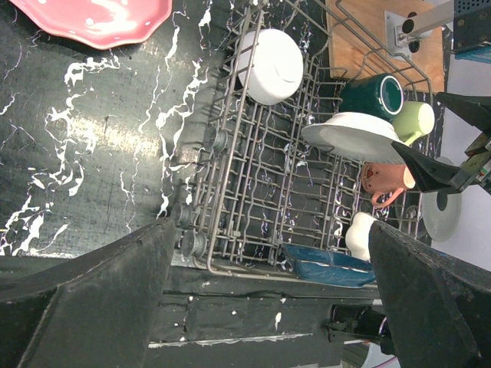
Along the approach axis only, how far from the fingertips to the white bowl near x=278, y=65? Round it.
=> ~13 inches
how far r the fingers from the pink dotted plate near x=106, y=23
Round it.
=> ~14 inches
